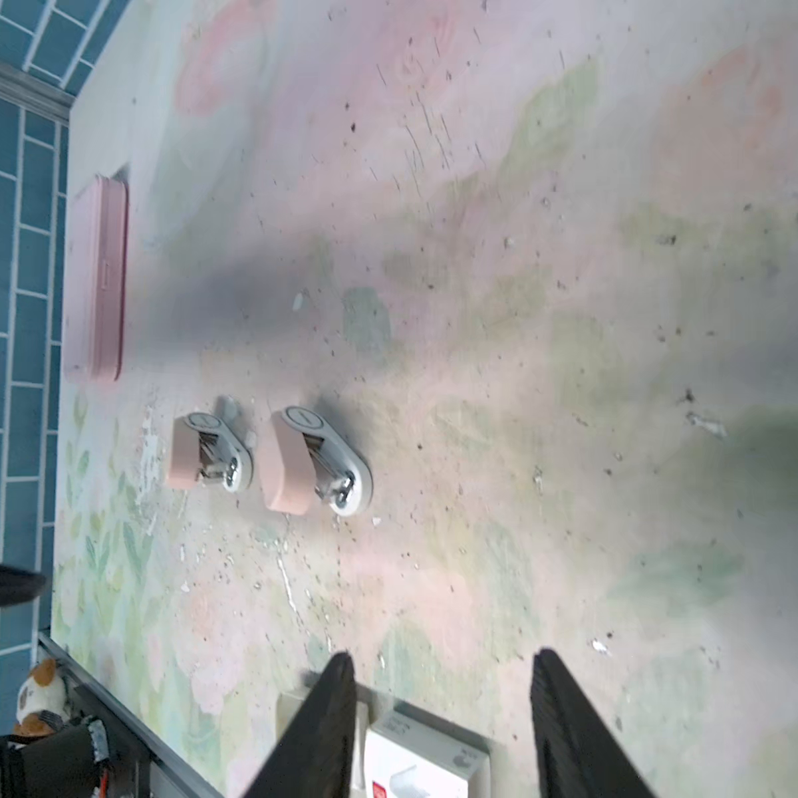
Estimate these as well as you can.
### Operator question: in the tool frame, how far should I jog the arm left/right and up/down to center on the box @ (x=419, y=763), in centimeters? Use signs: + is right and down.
[-0.6, 11.0]

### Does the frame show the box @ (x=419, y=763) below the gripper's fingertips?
yes

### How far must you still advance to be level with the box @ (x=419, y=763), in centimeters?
4.2

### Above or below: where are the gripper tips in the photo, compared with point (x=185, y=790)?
above

